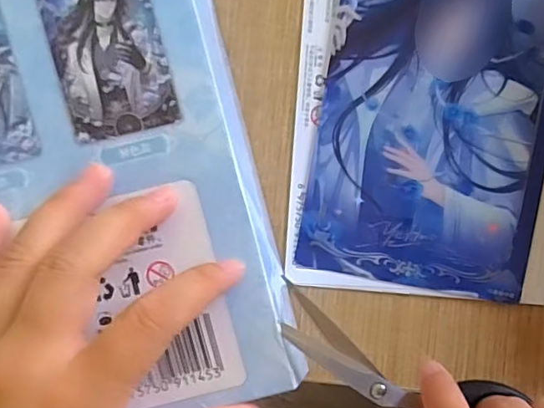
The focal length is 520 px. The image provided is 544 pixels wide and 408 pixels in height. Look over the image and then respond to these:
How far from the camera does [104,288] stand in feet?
0.747

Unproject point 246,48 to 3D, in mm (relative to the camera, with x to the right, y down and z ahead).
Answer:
(-9, -70, 271)

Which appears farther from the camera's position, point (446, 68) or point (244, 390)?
point (446, 68)

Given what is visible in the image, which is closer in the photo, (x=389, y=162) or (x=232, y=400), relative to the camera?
(x=232, y=400)

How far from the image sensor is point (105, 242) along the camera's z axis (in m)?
0.201

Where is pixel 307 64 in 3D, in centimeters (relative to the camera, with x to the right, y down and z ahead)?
(1.9, -6.4, 26.4)

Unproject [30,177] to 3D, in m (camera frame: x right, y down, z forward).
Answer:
(-0.090, -0.007, 0.237)

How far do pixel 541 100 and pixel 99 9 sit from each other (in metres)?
0.189

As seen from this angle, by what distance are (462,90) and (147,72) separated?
0.135 meters

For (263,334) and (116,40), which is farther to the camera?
(116,40)

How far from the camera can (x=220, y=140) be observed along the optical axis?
0.742 feet

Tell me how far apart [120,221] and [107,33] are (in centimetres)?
7.8

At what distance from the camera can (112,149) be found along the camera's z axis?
23.3 cm

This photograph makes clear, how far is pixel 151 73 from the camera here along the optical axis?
233 mm

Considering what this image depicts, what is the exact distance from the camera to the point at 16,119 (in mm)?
241

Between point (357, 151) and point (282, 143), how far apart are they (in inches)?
1.40

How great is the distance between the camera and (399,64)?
0.826ft

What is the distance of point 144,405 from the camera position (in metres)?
0.220

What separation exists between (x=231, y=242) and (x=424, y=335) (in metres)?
0.100

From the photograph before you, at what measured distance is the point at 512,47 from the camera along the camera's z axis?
242mm

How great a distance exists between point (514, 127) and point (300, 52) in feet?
0.350
